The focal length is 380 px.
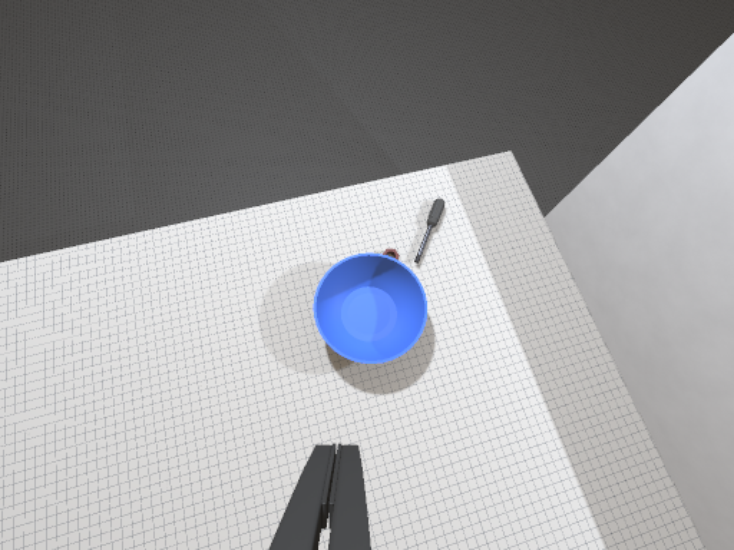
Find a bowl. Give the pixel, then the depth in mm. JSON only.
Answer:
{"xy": [370, 308], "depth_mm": 452}

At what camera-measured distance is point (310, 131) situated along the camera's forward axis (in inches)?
57.82

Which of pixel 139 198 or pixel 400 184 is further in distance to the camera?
pixel 139 198

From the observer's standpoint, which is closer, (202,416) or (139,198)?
(202,416)

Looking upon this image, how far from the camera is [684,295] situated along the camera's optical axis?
60.3 cm

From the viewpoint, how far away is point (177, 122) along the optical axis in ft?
4.76

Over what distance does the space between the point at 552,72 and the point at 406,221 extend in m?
1.59

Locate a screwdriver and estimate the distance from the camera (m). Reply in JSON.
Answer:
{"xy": [430, 224], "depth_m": 0.486}

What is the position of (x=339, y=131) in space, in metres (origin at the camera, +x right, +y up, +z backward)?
(-0.110, 0.565, -1.475)

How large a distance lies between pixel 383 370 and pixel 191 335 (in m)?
0.23

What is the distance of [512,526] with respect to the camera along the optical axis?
0.39 metres

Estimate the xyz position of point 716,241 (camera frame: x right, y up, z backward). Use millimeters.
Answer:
(497, 48, -536)

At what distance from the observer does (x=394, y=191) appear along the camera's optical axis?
51.3cm

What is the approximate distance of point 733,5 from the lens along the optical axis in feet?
6.06

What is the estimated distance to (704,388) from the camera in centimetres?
60.9

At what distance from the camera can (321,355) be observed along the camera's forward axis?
1.424 ft

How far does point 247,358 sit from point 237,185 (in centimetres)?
108.6

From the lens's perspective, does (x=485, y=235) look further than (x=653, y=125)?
No

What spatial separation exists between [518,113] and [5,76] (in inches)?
80.93
